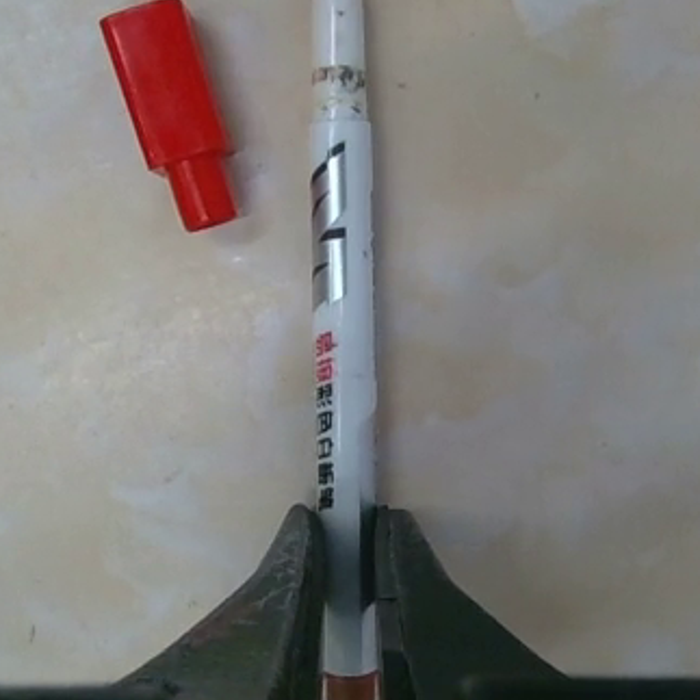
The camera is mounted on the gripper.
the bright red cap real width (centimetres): 1.3
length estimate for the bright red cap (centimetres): 3.3
